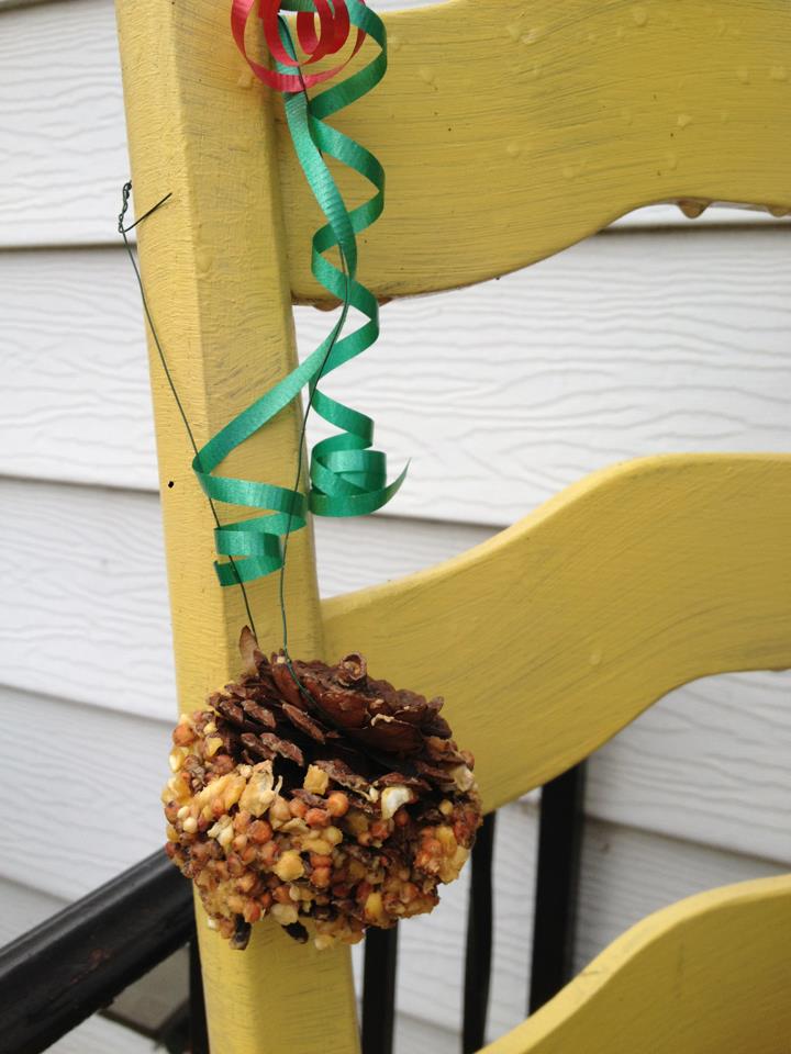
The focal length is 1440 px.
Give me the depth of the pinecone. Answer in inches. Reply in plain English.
The pinecone sits 14.1 inches from the camera.
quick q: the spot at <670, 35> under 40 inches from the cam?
yes
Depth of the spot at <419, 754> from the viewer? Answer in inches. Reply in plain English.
The depth of the spot at <419, 754> is 14.7 inches.
